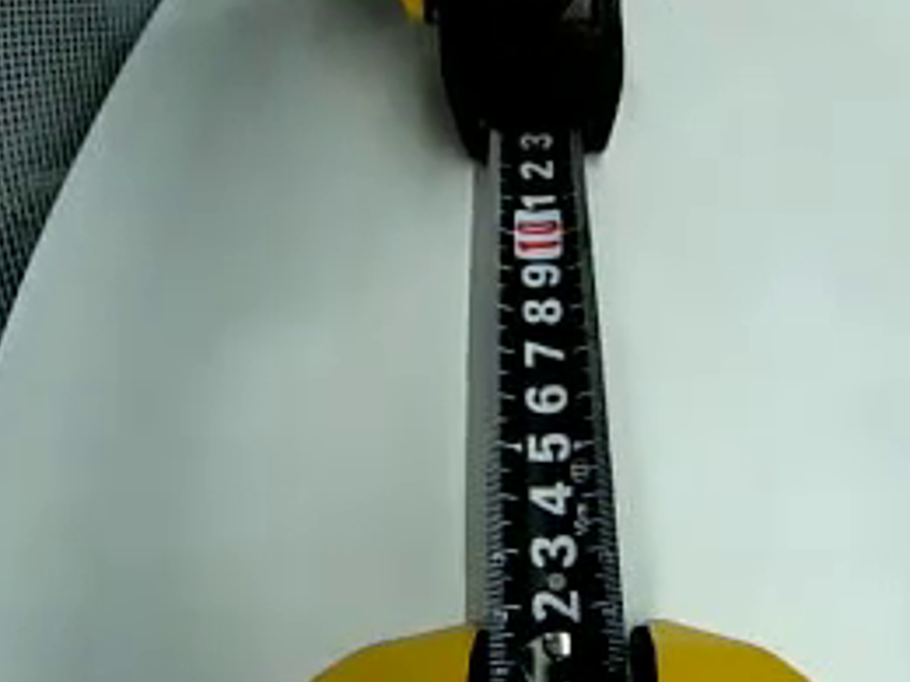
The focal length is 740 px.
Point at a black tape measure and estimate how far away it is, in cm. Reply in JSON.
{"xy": [558, 634], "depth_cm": 11.4}
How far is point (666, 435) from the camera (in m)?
0.149
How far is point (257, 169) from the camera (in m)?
0.191
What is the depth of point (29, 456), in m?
0.143
